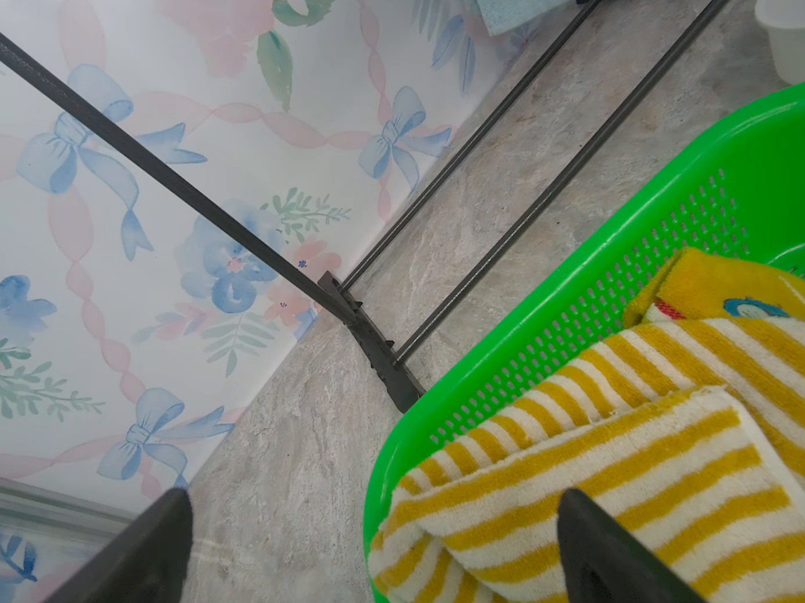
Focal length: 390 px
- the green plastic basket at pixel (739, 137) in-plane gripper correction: right by 21 cm; up by 6 cm
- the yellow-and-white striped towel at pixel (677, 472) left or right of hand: right
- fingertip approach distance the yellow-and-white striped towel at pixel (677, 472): 5 cm
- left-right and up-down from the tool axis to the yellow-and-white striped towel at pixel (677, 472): right by 12 cm; down by 5 cm
